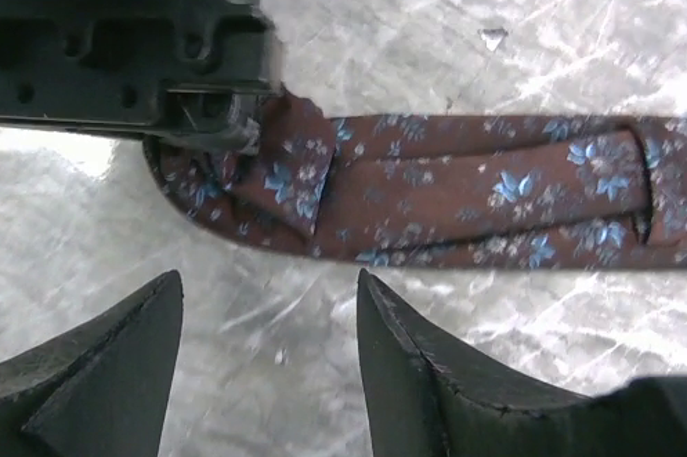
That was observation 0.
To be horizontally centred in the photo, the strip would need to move left.
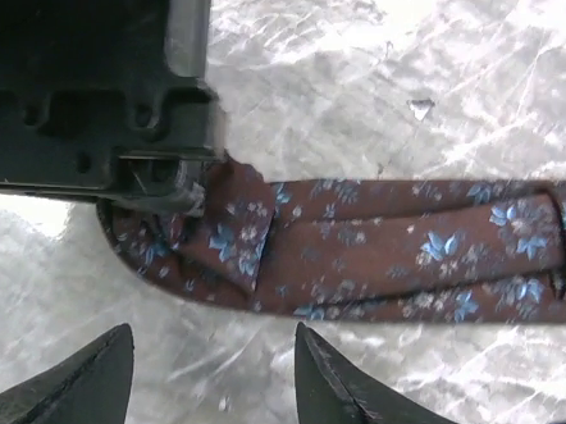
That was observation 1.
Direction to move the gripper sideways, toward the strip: right.
